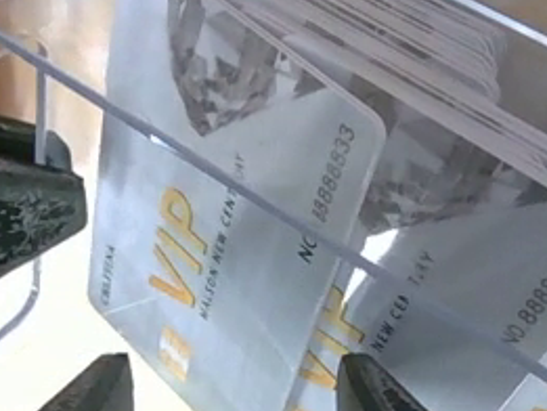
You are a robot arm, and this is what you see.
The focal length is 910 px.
**Question:** What's the distance to point [483, 380] from the camera position?
[a] 4.6 centimetres
[b] 24.1 centimetres
[c] 8.0 centimetres
[d] 13.9 centimetres
**Answer:** [d]

**Question:** Tell me how far into the scene point [158, 323] sits, measured from the camera.
[a] 30.5 centimetres
[b] 9.8 centimetres
[c] 53.9 centimetres
[d] 17.3 centimetres
**Answer:** [d]

**Question:** I'm wondering how far point [537, 49] is from point [483, 380].
[a] 5.2 centimetres
[b] 8.8 centimetres
**Answer:** [a]

**Question:** Can you see whether point [537, 49] or point [1, 323] is farther from the camera?
[a] point [537, 49]
[b] point [1, 323]
**Answer:** [b]

**Question:** Give the depth of point [518, 386] relative to the camera.
[a] 27.0 centimetres
[b] 13.8 centimetres
[c] 3.6 centimetres
[d] 7.0 centimetres
**Answer:** [b]

